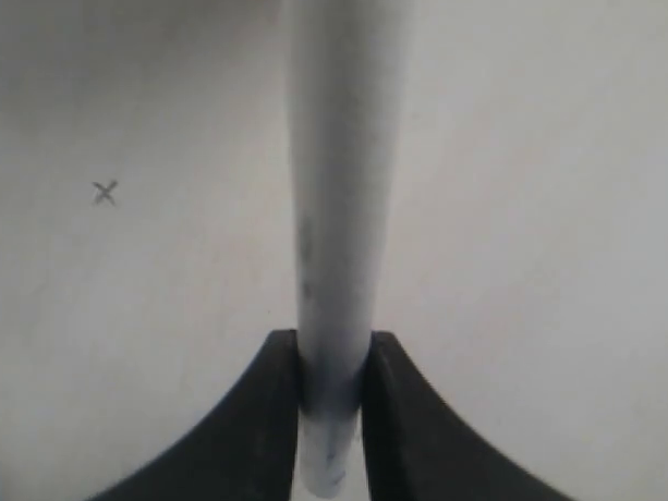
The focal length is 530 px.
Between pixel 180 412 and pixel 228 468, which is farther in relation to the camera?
pixel 180 412

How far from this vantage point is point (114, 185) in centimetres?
16.6

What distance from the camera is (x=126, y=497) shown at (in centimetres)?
6.1

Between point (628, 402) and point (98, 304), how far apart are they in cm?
22.7

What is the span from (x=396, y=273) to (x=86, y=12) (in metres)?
0.129

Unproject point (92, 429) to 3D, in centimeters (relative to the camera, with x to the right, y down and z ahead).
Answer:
(-8.6, 6.4, 19.6)

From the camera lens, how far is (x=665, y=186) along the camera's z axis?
0.210m

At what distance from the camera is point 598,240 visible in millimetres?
213

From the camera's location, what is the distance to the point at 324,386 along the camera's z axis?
0.101 m

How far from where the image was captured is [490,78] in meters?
0.179

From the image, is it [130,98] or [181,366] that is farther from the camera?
[181,366]

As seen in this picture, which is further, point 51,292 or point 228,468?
point 51,292

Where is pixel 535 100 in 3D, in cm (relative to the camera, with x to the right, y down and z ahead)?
(7.0, -5.2, 18.5)

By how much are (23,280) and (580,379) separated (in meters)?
0.220

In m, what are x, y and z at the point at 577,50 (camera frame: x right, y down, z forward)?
(0.082, -0.068, 0.181)

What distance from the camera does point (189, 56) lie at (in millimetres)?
156

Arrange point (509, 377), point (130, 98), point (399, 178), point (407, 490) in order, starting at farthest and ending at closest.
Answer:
point (509, 377)
point (399, 178)
point (130, 98)
point (407, 490)

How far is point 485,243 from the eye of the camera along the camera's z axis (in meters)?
0.203

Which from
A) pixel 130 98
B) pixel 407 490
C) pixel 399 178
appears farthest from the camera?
pixel 399 178

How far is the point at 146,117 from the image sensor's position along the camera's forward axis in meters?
0.161

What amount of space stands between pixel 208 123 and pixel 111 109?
0.028m

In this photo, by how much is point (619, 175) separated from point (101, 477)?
0.224 m

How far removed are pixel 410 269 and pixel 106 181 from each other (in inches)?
4.27
